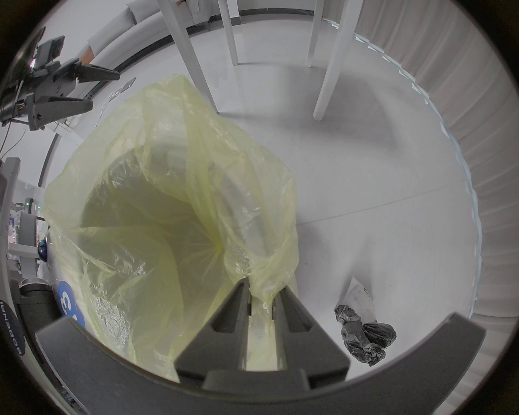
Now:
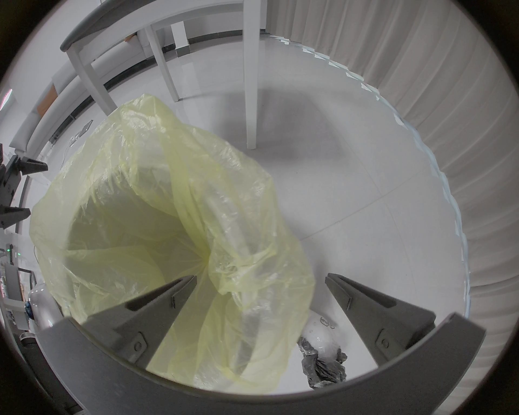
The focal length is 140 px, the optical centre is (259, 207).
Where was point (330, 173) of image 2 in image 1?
[382, 158]
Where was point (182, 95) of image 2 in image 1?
[241, 60]
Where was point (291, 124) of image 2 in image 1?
[350, 106]
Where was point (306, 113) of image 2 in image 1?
[363, 99]
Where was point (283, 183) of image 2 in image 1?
[342, 157]
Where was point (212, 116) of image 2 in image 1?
[274, 83]
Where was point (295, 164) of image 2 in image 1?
[353, 143]
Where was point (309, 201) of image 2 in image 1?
[363, 178]
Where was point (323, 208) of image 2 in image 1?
[374, 188]
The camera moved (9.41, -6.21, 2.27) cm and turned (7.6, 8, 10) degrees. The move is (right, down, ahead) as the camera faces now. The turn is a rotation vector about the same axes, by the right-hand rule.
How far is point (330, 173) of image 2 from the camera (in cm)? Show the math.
Match in image 1: (382, 158)
Lens distortion: too large to triangulate
Depth by eye ≈ 38.2 cm
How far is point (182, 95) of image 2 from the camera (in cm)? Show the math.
Match in image 1: (241, 60)
Lens distortion: too large to triangulate
Depth by eye ≈ 51.6 cm
